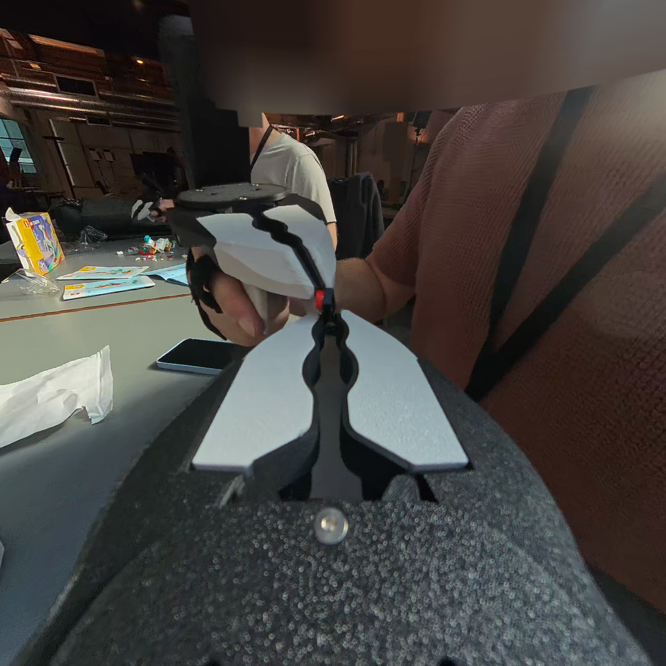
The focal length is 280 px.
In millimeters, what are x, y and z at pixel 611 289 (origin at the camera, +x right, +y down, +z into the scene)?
(159, -25, 160)

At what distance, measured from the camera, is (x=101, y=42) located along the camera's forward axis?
3246mm

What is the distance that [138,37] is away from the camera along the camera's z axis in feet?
11.059

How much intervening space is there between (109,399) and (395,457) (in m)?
0.360

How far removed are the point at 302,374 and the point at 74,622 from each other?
6.3 cm

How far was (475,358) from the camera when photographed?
0.241m

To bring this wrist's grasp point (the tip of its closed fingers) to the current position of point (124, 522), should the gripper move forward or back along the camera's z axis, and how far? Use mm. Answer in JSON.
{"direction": "back", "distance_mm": 90}

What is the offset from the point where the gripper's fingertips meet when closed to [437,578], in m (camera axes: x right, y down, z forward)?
(0.017, 0.047, -0.101)

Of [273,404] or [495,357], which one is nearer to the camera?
[273,404]

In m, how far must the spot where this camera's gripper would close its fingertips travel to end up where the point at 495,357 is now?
0.151

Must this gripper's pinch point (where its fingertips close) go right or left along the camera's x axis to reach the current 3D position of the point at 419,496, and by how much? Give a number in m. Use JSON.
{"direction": "right", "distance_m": 0.018}

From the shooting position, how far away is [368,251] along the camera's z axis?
121.2 cm

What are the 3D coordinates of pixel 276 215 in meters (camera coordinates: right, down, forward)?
(-0.033, -0.068, 0.163)

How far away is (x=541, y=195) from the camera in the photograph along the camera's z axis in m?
0.190

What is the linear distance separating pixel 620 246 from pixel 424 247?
160 mm

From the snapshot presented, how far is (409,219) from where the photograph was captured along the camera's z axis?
1.139 feet

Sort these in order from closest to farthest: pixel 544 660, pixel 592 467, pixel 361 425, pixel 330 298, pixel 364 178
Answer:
pixel 544 660 → pixel 361 425 → pixel 330 298 → pixel 592 467 → pixel 364 178

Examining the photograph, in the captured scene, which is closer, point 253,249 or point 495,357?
point 253,249

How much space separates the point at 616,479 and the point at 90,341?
63.6 centimetres

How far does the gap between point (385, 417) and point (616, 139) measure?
21.2 cm

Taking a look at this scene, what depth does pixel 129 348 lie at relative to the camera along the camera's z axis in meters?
0.433

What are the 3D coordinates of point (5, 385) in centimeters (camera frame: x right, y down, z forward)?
(-40.2, 6.4, 34.3)

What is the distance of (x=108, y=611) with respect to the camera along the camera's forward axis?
0.134 feet

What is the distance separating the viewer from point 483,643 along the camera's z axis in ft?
0.124

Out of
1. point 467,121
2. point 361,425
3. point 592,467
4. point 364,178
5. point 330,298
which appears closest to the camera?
point 361,425

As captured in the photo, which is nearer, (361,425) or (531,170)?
(361,425)

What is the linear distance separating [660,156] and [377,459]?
21.4cm
